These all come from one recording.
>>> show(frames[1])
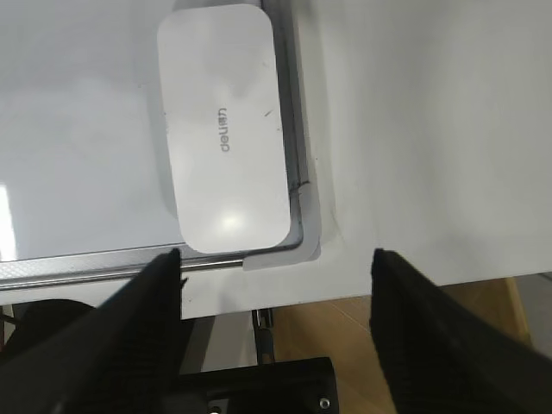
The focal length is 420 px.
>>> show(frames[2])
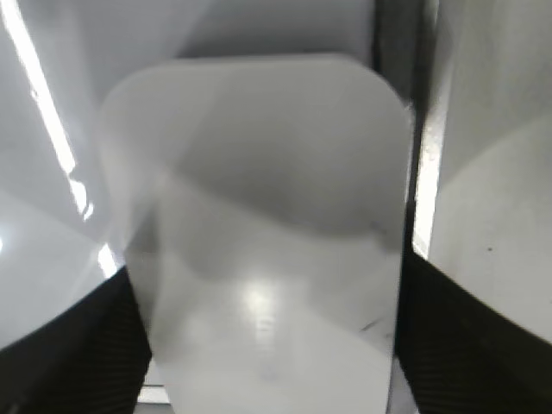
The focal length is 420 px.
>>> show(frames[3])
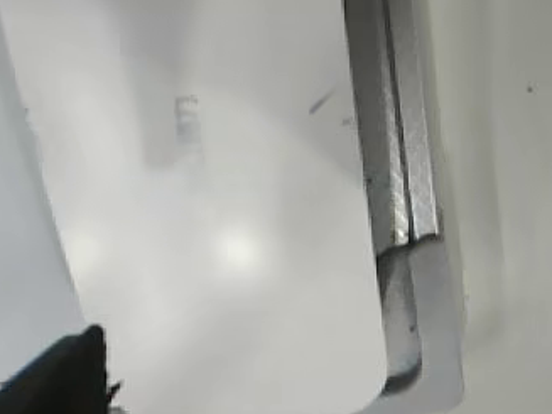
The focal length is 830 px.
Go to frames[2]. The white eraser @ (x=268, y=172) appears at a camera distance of 3 inches.
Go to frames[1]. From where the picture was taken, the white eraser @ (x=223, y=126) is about 8 inches away.
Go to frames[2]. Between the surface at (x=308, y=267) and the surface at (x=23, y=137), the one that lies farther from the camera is the surface at (x=23, y=137).
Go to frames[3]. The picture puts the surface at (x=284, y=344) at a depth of 7 inches.
